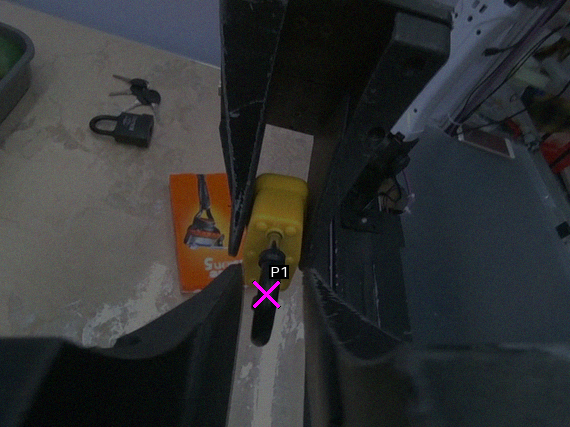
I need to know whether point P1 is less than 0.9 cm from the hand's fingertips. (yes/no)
No.
